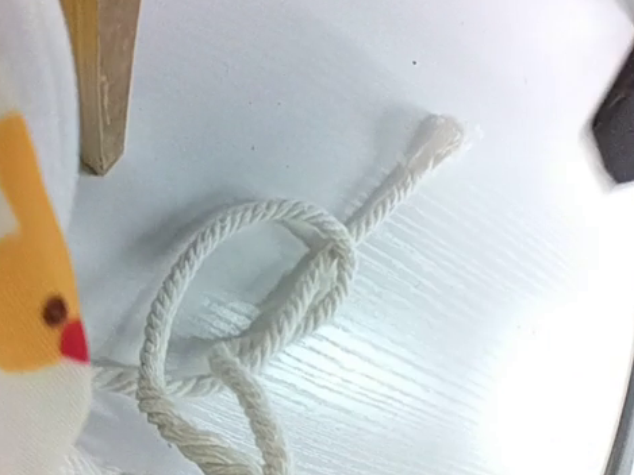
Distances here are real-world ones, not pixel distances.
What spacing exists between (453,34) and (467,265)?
109 millimetres

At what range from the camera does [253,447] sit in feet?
0.419

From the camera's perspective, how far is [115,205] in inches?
4.84

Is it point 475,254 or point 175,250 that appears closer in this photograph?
point 175,250

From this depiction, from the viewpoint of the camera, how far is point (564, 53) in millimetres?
245

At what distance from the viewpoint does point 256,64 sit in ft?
0.492

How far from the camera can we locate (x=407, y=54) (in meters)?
0.181

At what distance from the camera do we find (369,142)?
0.164m

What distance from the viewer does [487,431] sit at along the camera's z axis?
0.557 ft

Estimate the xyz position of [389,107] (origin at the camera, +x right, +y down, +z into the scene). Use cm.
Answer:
(2.9, -5.0, 17.1)

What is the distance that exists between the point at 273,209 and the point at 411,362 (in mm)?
73

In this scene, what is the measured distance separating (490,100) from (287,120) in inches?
4.19

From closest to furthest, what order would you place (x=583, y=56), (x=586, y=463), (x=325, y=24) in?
(x=325, y=24)
(x=586, y=463)
(x=583, y=56)

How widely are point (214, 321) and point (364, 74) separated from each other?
107mm

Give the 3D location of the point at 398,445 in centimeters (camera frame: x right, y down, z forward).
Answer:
(3.0, 7.3, 15.0)

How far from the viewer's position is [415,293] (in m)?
0.163

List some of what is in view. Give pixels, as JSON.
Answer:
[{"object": "wooden bed leg", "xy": [103, 54]}, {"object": "white cord tie", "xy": [258, 338]}]

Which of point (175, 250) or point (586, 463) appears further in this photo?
point (586, 463)
